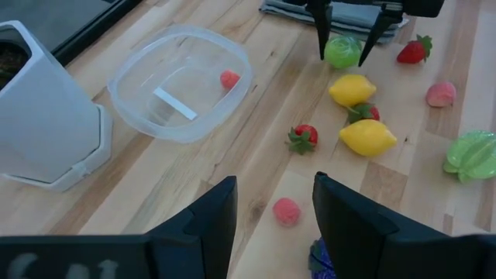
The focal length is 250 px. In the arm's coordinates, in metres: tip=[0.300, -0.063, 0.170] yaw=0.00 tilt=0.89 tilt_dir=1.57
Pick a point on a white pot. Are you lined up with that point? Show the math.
White pot: at (46, 123)
Where the gripper would land if lowered vertically: (259, 249)
Offset right in the picture: about -0.208 m
Offset up in the picture: about 0.099 m
Picture right, in the arm's axes = (cos(yaw), sin(yaw)) = (cos(0.00), sin(0.00)) = (1.000, 0.000)
Picture up, in the arm's axes = (-sin(yaw), cos(yaw)) = (0.000, 1.000)
Move = offset right * picture right + offset up * picture up = -0.208 * (1.000, 0.000) + 0.099 * (0.000, 1.000) = (-0.208, 0.099) m
Target = tip + move = (0.300, -0.063) + (-0.208, 0.099) = (0.092, 0.036) m
Distance to move = sqrt((-0.208)^2 + 0.099^2) = 0.230 m
Lined up (within 0.02 m)? 0.230 >= 0.02, so no
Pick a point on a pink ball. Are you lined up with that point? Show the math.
Pink ball: at (286, 211)
Where the gripper would land if lowered vertically: (259, 249)
Offset right in the picture: about 0.028 m
Offset up in the picture: about 0.034 m
Picture right, in the arm's axes = (cos(yaw), sin(yaw)) = (cos(0.00), sin(0.00)) = (1.000, 0.000)
Picture up, in the arm's axes = (-sin(yaw), cos(yaw)) = (0.000, 1.000)
Move = offset right * picture right + offset up * picture up = 0.028 * (1.000, 0.000) + 0.034 * (0.000, 1.000) = (0.028, 0.034) m
Target = tip + move = (0.300, -0.063) + (0.028, 0.034) = (0.328, -0.029) m
Distance to move = sqrt(0.028^2 + 0.034^2) = 0.044 m
Lined up (within 0.02 m)? 0.044 >= 0.02, so no
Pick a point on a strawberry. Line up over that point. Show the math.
Strawberry: at (304, 137)
Where the gripper would land if lowered vertically: (259, 249)
Offset right in the picture: about 0.054 m
Offset up in the picture: about 0.117 m
Picture right, in the arm's axes = (cos(yaw), sin(yaw)) = (cos(0.00), sin(0.00)) = (1.000, 0.000)
Picture up, in the arm's axes = (-sin(yaw), cos(yaw)) = (0.000, 1.000)
Move = offset right * picture right + offset up * picture up = 0.054 * (1.000, 0.000) + 0.117 * (0.000, 1.000) = (0.054, 0.117) m
Target = tip + move = (0.300, -0.063) + (0.054, 0.117) = (0.354, 0.054) m
Distance to move = sqrt(0.054^2 + 0.117^2) = 0.129 m
Lined up already (within 0.02 m)? 0.129 >= 0.02, so no
